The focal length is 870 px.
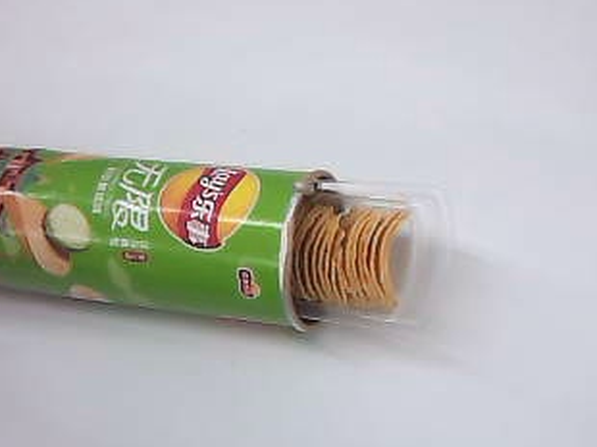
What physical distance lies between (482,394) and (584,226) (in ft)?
0.295

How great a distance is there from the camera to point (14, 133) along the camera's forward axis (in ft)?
1.690

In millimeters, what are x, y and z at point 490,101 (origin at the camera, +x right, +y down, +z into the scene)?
(95, -61, 431)

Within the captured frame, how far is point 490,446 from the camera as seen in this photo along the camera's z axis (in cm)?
35.3

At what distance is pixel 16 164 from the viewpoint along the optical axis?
412 mm

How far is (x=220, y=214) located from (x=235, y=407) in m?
0.092

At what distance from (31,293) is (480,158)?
0.775 feet

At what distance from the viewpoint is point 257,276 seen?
0.354 m

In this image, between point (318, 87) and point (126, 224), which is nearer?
point (126, 224)

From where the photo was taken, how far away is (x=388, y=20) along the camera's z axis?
475 millimetres

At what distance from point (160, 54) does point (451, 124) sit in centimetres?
18.0

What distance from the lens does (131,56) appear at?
517mm

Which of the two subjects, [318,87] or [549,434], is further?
[318,87]

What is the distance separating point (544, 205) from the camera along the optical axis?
0.396 metres

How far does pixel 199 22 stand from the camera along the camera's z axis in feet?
1.690

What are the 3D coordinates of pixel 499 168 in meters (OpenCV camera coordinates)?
(0.096, -0.026, 0.412)

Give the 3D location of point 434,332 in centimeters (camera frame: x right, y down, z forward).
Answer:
(6.0, 4.8, 38.3)

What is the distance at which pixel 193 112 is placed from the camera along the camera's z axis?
484 millimetres

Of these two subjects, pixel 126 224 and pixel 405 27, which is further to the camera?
pixel 405 27

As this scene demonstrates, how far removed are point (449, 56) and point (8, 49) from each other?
273 millimetres

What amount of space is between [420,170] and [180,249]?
12.8cm
